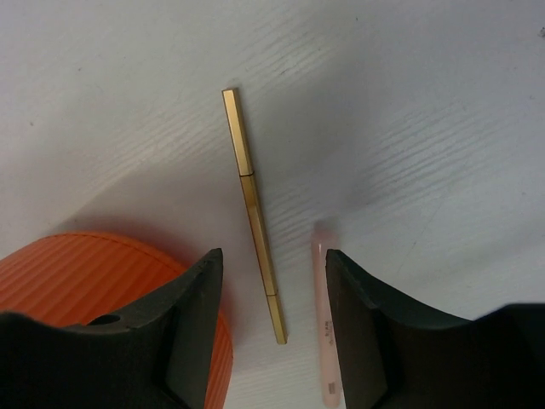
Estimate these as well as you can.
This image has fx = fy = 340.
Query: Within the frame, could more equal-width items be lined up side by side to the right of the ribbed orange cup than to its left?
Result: Yes
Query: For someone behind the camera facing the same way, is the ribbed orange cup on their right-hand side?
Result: No
